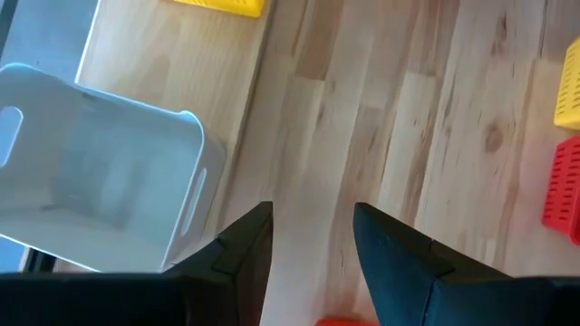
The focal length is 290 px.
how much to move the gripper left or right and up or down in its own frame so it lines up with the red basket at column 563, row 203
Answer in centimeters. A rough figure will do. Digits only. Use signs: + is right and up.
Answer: [25, -7]
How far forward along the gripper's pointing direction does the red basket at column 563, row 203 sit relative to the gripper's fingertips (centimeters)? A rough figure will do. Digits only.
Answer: 16
